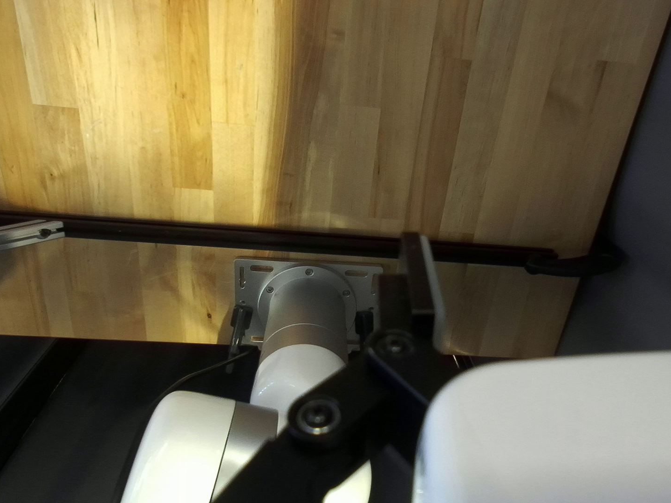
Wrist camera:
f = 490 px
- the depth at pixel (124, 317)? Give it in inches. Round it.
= 26
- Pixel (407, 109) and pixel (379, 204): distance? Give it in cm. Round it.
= 11
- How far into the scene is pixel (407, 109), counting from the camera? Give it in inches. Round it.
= 22
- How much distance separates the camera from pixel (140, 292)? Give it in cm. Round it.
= 64
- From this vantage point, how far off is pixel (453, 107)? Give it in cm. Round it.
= 55
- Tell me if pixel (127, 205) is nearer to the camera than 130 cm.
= yes
